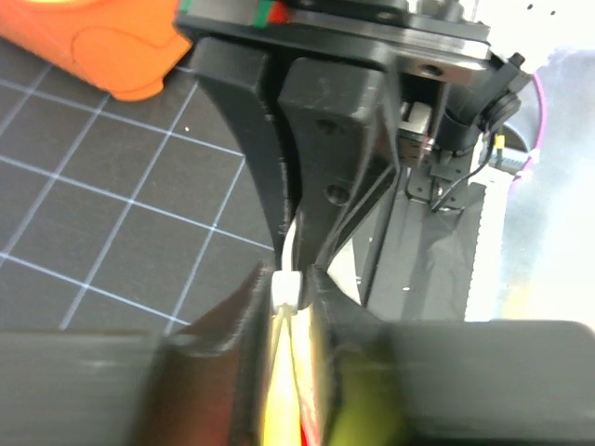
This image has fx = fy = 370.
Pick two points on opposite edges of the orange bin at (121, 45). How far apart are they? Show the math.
Actual span ≈ 20.8 cm
Edges: (30, 50), (187, 50)
Span in the image = 187 − 30 = 157 px
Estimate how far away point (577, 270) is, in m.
0.41
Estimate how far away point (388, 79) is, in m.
0.08
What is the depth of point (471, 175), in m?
0.44
